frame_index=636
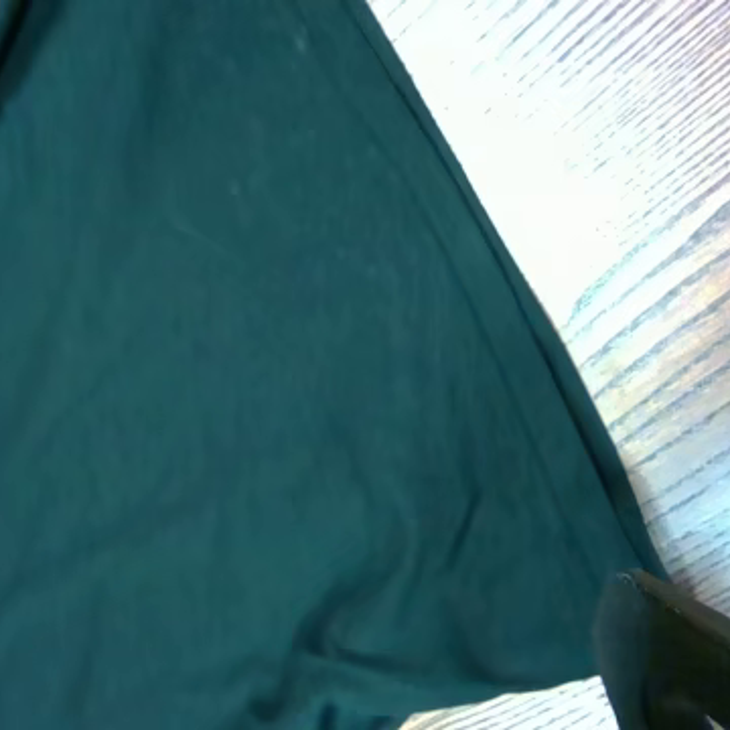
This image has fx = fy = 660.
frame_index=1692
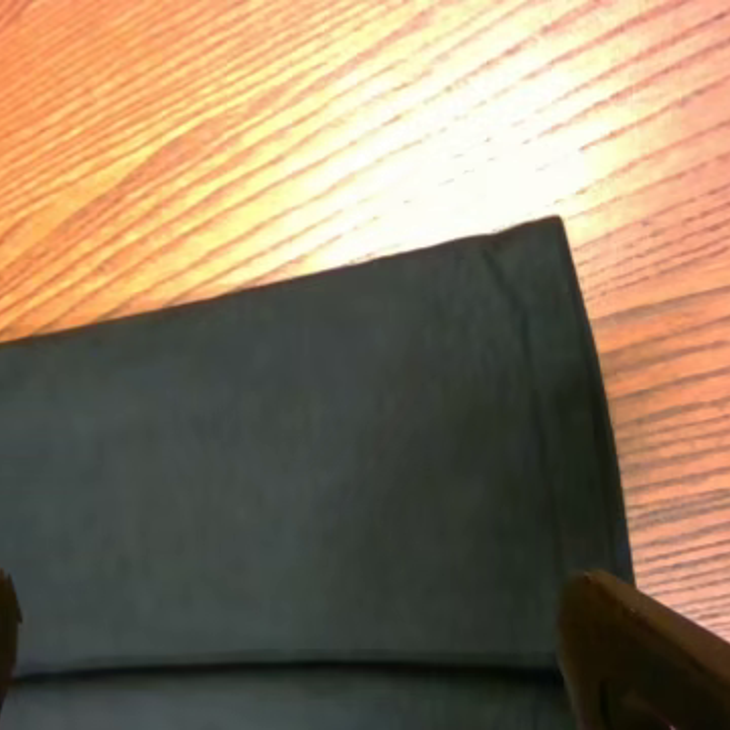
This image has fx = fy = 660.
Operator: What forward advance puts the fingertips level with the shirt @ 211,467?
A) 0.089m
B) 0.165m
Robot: B) 0.165m
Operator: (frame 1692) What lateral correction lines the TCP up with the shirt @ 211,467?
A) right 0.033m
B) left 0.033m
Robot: B) left 0.033m
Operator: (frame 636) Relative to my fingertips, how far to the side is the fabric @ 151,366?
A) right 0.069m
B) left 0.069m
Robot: B) left 0.069m
